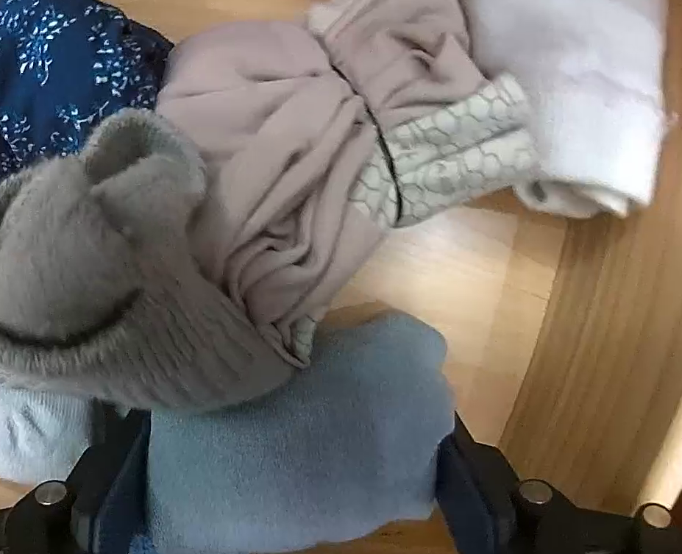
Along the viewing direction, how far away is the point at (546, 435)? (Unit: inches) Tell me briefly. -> Estimated at 5.2 in.
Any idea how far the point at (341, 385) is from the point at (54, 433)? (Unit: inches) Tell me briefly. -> Around 3.2 in, point to point.
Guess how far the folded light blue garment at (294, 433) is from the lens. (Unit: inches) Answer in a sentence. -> The folded light blue garment at (294, 433) sits about 3.6 in away.
